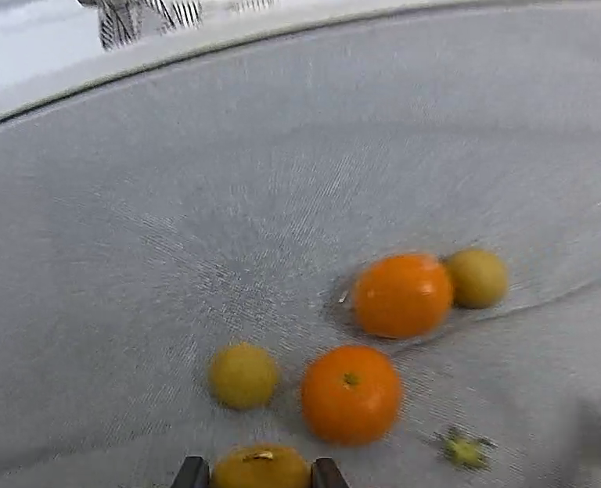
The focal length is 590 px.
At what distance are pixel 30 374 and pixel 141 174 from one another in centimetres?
11.0

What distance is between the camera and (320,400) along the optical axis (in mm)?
201

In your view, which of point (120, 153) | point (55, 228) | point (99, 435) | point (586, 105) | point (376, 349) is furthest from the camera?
point (586, 105)

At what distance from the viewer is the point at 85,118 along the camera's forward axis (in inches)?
11.69

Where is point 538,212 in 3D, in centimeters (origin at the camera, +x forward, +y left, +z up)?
(27.8, -12.0, 1.9)

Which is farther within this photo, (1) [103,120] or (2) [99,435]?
(1) [103,120]

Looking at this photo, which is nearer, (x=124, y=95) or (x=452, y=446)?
(x=452, y=446)

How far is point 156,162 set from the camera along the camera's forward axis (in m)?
0.28

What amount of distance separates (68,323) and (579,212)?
0.25 metres

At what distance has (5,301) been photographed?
237mm

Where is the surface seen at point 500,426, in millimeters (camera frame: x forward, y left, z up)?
(218, -82, -72)

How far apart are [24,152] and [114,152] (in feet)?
0.17

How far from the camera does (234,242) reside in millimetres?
259

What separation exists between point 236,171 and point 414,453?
15.3cm

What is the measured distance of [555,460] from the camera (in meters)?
0.21

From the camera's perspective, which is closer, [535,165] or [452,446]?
[452,446]

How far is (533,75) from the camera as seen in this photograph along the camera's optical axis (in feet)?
1.08

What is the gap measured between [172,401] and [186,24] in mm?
233

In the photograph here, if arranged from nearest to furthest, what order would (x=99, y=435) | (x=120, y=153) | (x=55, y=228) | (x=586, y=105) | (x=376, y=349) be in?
1. (x=99, y=435)
2. (x=376, y=349)
3. (x=55, y=228)
4. (x=120, y=153)
5. (x=586, y=105)

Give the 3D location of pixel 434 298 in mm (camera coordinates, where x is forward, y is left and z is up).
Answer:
(225, -53, -21)

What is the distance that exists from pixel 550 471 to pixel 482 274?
8.7 cm

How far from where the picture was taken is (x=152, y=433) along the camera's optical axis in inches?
8.29

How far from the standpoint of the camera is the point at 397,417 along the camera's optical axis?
220mm
